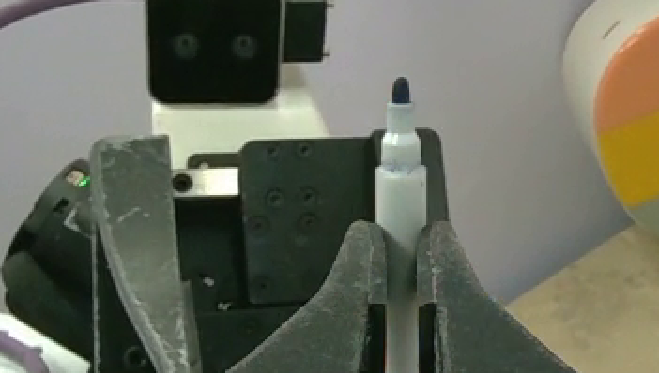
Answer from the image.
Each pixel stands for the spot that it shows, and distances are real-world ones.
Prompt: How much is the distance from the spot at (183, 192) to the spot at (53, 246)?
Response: The spot at (53, 246) lies at a distance from the spot at (183, 192) of about 3.4 in.

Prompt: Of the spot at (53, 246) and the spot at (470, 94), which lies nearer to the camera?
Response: Of the spot at (470, 94) and the spot at (53, 246), the one nearer the lens is the spot at (53, 246).

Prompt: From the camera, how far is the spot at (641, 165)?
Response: From the lens, the spot at (641, 165) is about 28.1 in away.

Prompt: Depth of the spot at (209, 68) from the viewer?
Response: The camera's distance to the spot at (209, 68) comes out to 10.4 in.

